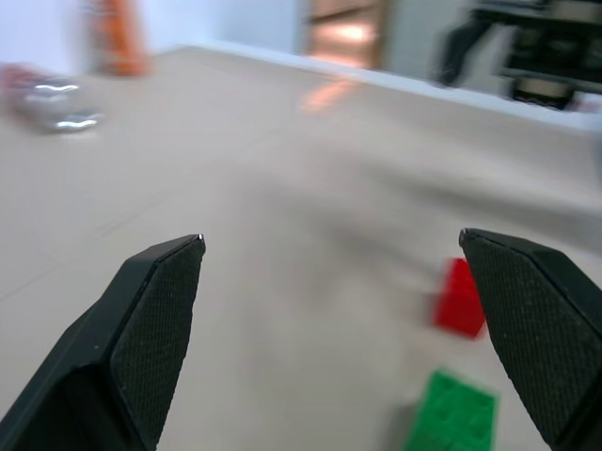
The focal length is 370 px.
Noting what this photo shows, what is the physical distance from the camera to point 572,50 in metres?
0.200

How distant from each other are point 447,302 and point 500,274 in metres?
0.162

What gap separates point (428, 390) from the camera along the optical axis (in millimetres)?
171

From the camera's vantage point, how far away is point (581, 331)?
0.060 meters

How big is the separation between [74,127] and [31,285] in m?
0.258

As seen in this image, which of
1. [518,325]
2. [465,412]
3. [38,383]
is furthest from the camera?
[465,412]

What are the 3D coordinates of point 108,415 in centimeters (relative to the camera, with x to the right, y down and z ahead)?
(-3.1, 3.0, 5.8)

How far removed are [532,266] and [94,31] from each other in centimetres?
71.0

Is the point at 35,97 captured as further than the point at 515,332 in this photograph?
Yes

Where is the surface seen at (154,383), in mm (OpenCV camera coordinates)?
(-27, 29, 68)

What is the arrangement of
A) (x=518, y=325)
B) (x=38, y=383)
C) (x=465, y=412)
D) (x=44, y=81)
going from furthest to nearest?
1. (x=44, y=81)
2. (x=465, y=412)
3. (x=518, y=325)
4. (x=38, y=383)

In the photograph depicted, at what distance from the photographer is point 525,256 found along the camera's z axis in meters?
0.075

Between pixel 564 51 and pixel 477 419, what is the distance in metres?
0.199

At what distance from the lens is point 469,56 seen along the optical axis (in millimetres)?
219

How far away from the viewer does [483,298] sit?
9.0 centimetres

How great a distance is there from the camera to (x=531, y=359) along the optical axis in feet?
0.235

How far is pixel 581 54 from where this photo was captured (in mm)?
199

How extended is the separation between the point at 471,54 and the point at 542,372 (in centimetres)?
20.6

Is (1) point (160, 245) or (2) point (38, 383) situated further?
(1) point (160, 245)

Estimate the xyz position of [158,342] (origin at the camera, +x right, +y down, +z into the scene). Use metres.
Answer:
(-0.027, 0.022, 0.070)

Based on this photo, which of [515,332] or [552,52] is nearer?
[515,332]

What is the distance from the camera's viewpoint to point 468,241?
9.8 centimetres
